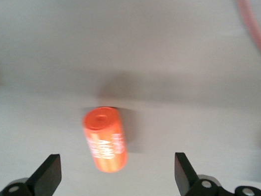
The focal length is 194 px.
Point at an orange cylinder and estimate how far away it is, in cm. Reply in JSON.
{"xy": [104, 139], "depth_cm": 23.8}
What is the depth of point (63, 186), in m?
0.400
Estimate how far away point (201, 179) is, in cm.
11.0
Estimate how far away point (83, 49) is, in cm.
22.2
